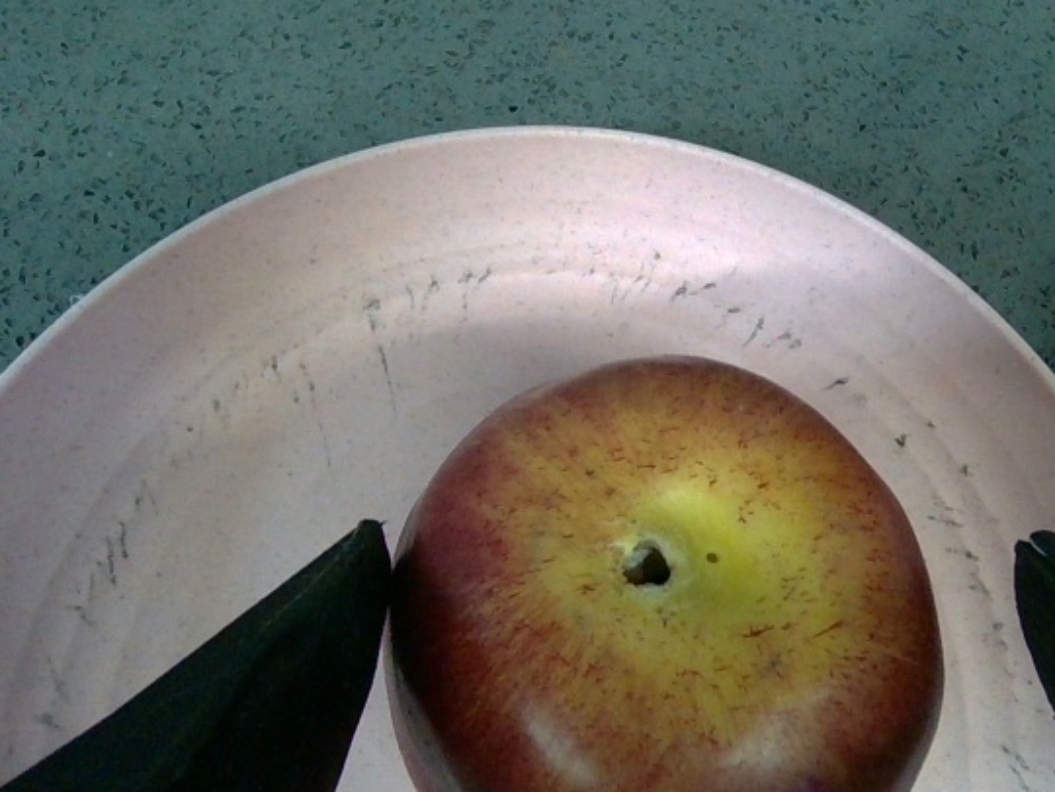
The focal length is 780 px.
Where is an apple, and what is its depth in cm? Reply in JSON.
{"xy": [661, 634], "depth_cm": 8.3}
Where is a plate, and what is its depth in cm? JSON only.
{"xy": [262, 388], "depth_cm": 16.3}
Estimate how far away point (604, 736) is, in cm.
7.8
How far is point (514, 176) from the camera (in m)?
0.172
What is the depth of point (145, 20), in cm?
20.7
